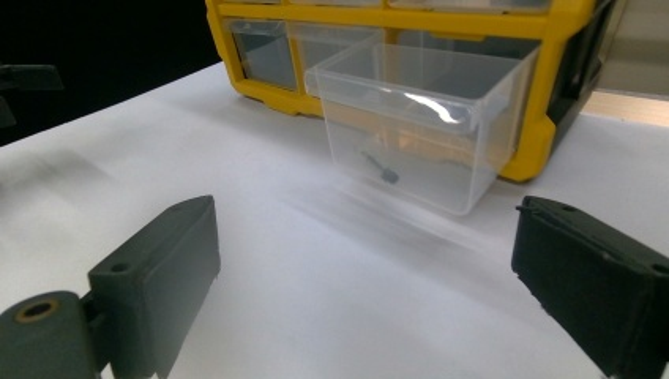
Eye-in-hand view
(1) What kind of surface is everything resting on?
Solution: A plain white tabletop
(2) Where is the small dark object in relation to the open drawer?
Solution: It appears to be inside the open clear drawer, near the bottom.
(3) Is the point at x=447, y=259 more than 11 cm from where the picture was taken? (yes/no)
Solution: yes
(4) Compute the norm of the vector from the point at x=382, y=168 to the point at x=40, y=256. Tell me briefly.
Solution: Looks like 28 cm.
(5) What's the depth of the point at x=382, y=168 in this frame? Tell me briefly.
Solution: I'd estimate 24 cm.
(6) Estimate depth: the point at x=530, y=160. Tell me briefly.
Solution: About 24 cm.
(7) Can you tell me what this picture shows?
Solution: A robot gripper's two dark fingers are open in front of a yellow-framed organizer with clear plastic drawers, one of which is pulled out.
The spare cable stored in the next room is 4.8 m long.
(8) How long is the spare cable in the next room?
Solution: 4.8 m
